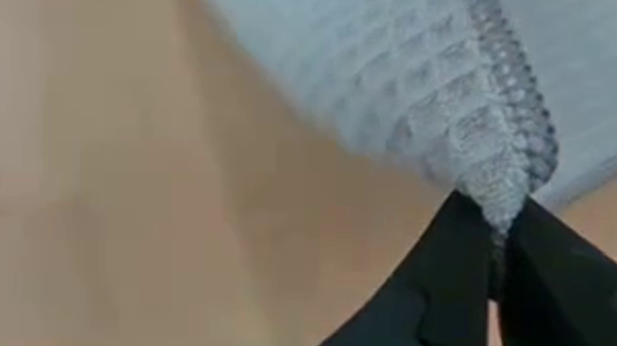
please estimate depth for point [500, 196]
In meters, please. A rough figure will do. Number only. 0.10
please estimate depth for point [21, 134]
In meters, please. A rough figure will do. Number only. 0.24
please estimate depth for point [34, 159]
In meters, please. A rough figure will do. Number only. 0.24
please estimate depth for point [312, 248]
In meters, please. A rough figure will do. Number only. 0.23
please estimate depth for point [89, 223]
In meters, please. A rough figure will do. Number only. 0.24
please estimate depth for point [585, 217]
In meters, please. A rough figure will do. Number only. 0.22
